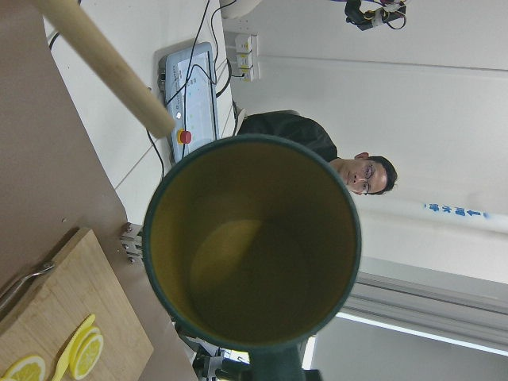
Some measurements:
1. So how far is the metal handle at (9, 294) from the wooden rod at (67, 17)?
About 373 millimeters
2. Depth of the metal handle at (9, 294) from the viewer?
About 376 millimeters
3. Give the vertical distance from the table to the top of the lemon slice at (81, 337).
About 28 millimeters
